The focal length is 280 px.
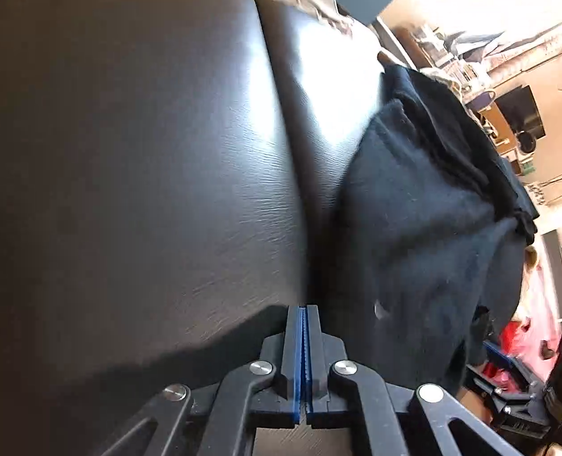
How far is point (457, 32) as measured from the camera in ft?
3.49

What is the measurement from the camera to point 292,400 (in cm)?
6.7

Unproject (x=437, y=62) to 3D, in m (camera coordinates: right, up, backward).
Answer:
(0.775, 0.865, -1.039)

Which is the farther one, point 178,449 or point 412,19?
point 412,19

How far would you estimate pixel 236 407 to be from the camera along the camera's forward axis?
0.06 metres

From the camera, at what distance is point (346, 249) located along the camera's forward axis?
0.491 ft

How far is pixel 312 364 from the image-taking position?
79 mm

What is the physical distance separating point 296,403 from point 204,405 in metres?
0.03

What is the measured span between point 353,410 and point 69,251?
10.8 centimetres

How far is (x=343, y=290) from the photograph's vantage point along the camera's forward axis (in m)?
0.14

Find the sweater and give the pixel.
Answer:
(424,240)

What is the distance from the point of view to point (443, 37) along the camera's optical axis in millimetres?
1114

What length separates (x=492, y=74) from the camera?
1.21 meters

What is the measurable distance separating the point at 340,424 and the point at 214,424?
0.04m

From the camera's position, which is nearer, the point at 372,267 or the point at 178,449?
the point at 178,449

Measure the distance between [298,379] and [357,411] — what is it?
0.87 inches

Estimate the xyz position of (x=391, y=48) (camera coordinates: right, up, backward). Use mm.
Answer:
(372, 638, -752)

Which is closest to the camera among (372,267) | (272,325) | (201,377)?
(201,377)
